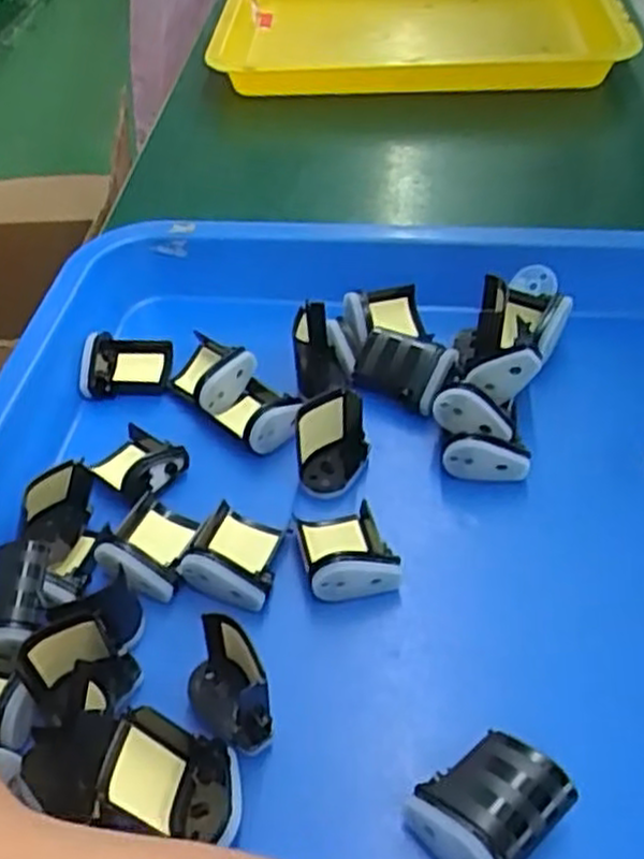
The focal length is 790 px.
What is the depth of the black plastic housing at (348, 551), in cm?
31.9
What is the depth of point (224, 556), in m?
0.311
